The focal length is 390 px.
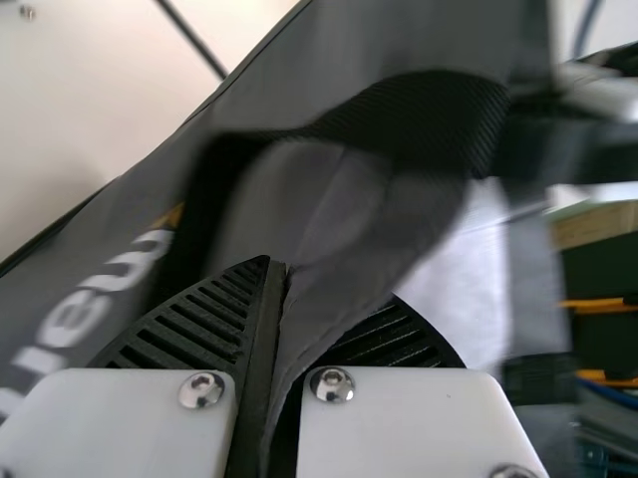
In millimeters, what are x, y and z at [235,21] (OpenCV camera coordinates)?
(-131, -332, 606)

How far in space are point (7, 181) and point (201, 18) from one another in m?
0.356

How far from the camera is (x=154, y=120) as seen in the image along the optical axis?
482 millimetres

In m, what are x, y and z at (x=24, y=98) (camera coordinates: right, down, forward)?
(-0.312, -0.143, 0.408)

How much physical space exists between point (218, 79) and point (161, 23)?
0.337 ft

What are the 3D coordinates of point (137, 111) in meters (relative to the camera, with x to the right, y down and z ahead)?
(-0.223, -0.149, 0.473)

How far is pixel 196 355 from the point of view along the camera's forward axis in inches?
3.18

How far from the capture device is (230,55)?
1.900 ft

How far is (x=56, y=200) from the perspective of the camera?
0.397 meters

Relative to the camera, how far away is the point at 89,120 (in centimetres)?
43.8

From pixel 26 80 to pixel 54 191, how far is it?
13.0 cm

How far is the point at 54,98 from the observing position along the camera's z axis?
0.424 meters

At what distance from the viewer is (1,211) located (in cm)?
36.8

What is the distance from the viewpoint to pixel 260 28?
0.631m

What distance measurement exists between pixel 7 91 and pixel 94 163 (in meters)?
0.107

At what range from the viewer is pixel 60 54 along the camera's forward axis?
442 mm
